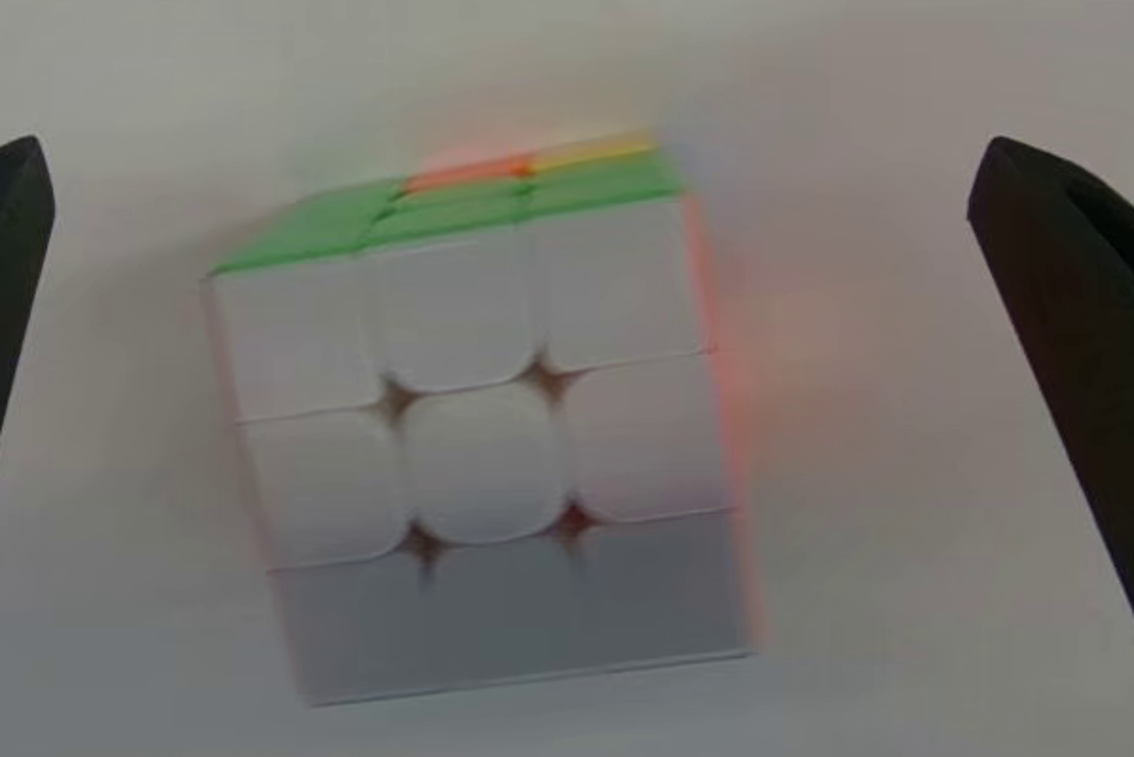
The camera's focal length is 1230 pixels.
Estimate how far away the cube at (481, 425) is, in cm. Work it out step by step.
Actual span ≈ 5.4 cm
Edge pixels: (247, 463), (713, 389)
Apparent span = √((713 - 247)² + (463 - 389)²) = 472 px
Distance from the camera = focal length · actual span / apparent span = 1230 · 5.4 / 472 = 14.1 cm
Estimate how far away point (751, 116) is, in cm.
18.4
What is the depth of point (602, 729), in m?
0.204
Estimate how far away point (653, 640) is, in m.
0.142
